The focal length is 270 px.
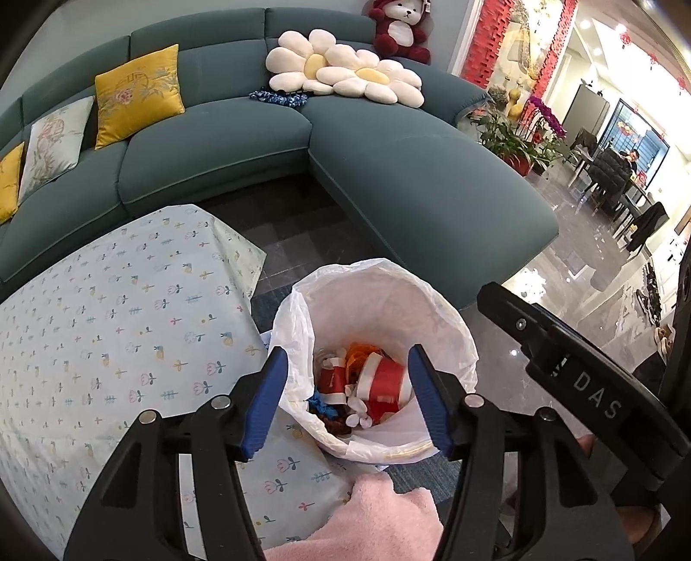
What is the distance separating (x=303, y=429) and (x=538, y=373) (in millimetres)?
249

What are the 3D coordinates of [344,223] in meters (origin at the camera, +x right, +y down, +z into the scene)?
(-0.007, -0.237, 1.094)

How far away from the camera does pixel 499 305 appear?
118 mm

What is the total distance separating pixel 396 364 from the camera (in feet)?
1.469

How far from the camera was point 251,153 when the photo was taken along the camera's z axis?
76.2cm

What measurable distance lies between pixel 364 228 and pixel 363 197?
0.086 metres

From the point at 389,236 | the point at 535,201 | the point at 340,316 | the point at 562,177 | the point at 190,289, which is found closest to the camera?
the point at 190,289

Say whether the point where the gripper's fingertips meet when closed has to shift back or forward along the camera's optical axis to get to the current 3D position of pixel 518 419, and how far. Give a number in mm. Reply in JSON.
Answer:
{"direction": "back", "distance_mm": 62}

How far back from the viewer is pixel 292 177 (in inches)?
48.19

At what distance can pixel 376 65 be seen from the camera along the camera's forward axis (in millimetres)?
1055

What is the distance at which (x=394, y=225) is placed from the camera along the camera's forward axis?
613mm

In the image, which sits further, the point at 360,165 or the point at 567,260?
the point at 567,260

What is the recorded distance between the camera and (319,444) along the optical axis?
10.29 inches

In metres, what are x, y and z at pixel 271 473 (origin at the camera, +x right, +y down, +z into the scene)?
(-0.078, 0.200, 0.215)

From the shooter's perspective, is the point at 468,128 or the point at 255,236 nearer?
the point at 255,236

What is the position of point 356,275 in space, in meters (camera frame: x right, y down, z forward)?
(0.013, -0.007, 0.352)

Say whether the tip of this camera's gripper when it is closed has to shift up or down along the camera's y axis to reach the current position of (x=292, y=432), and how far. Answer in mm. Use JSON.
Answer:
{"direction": "down", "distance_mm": 127}

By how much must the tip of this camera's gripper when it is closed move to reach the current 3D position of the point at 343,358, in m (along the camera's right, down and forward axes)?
(-0.004, 0.108, 0.344)

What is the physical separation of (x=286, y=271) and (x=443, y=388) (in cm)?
86.3

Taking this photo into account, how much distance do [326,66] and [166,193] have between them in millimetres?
1000

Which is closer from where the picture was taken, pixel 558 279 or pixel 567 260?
pixel 558 279

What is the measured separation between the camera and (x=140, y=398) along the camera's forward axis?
0.225m

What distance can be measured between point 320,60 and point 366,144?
0.787m

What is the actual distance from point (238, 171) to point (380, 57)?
122.1 centimetres

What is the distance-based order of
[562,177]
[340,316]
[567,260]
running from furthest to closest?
[562,177]
[567,260]
[340,316]

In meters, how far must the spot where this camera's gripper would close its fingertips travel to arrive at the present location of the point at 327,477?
0.195

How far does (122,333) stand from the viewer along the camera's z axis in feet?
0.868
